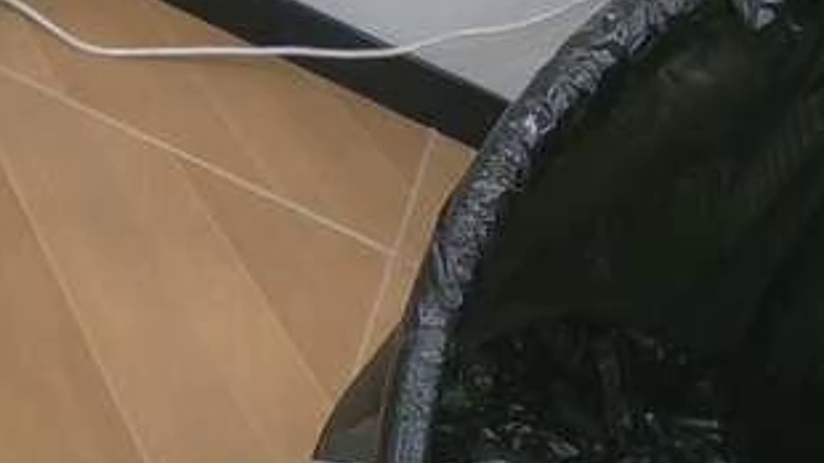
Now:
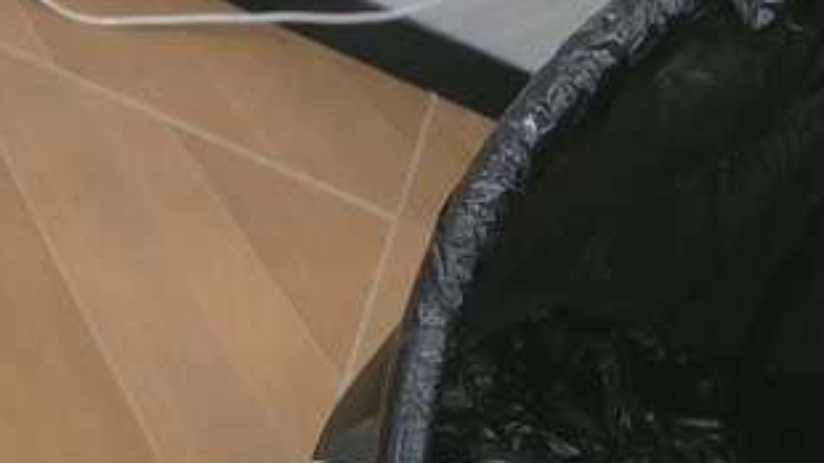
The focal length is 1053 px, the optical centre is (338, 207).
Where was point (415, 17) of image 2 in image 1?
[417, 54]
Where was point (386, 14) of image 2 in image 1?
[389, 51]
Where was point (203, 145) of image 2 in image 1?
[207, 176]
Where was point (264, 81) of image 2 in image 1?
[267, 113]
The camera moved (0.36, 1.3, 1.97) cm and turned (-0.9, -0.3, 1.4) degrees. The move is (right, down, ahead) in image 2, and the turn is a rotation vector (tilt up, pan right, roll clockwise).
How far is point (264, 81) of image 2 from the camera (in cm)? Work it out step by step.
Match in image 1: (267, 113)
Lens distortion: small
Without the rotation = (267, 113) rotated by (0.9, 0.3, -1.4) degrees = (270, 98)
Shift in y = 98 - 81 = 17 px
Pixels from centre = 98 - 207 = -109 px
Depth = (focal length * move down - pixels from centre * move ahead) / shift = (1053 * 1.3 - (-109) * 1.97) / 17 = (1368.9 - (-214.73)) / 17 = 1583.63 / 17 = 93.2 cm
